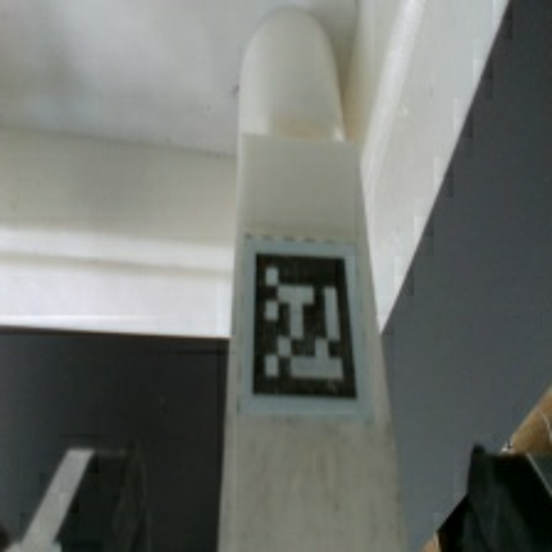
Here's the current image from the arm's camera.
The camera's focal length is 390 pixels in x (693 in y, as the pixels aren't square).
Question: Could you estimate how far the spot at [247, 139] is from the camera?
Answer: Approximately 10.2 centimeters

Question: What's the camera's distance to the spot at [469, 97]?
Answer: Approximately 10.5 centimeters

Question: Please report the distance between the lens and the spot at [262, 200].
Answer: Approximately 9.4 centimeters

